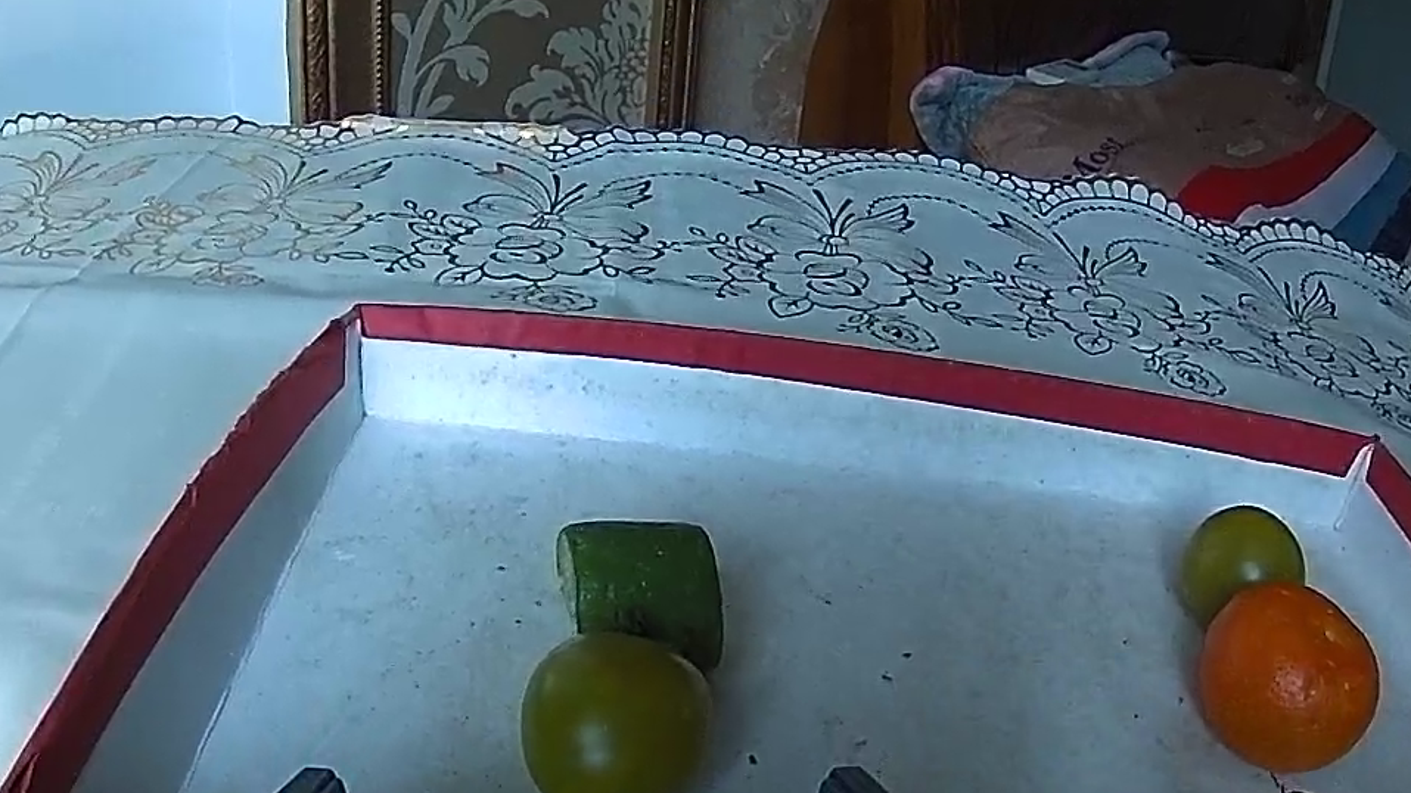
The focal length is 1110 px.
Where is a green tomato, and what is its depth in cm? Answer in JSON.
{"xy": [615, 712], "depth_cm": 18.5}
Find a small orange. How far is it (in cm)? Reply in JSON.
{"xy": [1287, 678], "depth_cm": 19.8}
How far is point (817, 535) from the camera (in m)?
0.273
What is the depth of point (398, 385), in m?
0.299
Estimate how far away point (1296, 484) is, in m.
0.286
